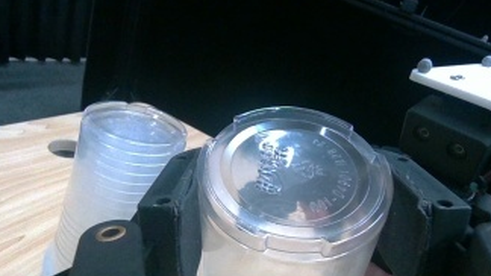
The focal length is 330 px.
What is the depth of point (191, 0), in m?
1.19
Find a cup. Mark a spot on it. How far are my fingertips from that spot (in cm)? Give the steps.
Where the fingertips would meet: at (285, 185), depth ≈ 11.4 cm
Cup: at (294, 176), depth ≈ 8.6 cm
Forward = object depth - fingertip depth = 8.6 - 11.4 = -2.8 cm
Right of the fingertips ≈ 0.0 cm
Down from the fingertips ≈ -0.4 cm
Straight-line distance = √(forward² + right² + down²) = √((-2.8)² + 0.0² + (-0.4)²) = 2.8 cm
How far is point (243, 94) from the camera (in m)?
1.20
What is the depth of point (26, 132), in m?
0.45
